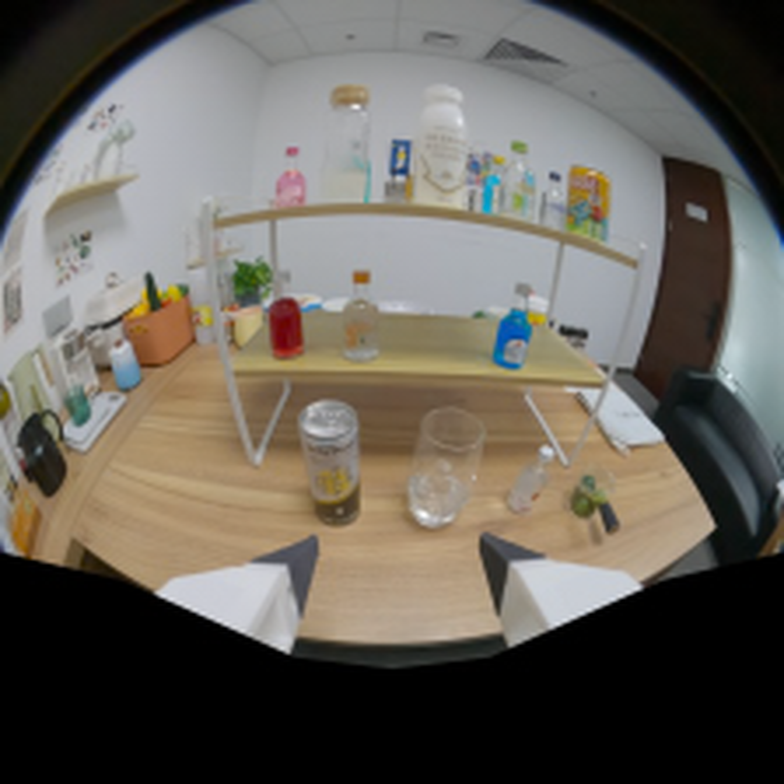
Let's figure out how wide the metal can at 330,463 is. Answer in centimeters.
Roughly 5.0 centimeters.
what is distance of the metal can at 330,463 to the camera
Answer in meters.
I'd estimate 0.271 meters.
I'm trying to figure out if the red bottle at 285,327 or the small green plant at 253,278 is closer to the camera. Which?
That's the red bottle.
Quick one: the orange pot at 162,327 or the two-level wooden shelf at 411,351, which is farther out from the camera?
I think the orange pot.
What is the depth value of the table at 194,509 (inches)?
12.6 inches.
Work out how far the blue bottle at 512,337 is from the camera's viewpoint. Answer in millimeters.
The camera is 320 millimeters from the blue bottle at 512,337.
